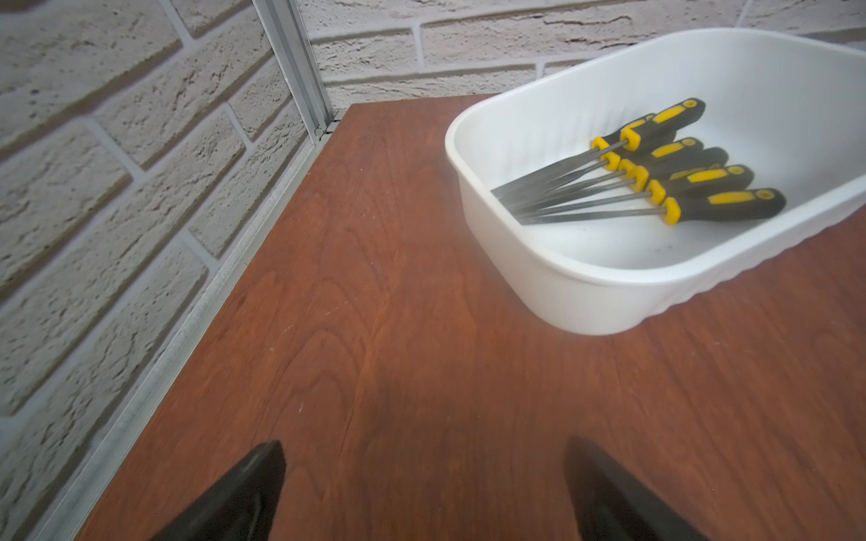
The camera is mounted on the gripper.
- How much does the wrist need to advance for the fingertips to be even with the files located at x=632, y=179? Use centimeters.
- 18.1 cm in the pointing direction.
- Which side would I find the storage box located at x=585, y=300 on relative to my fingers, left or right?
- Going by the photo, right.
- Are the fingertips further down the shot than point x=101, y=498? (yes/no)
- No.
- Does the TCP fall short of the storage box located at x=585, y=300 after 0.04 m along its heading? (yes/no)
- yes
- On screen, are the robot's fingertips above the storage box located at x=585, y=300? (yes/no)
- No.
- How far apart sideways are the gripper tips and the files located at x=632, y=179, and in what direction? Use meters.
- Estimate: 0.160 m right.
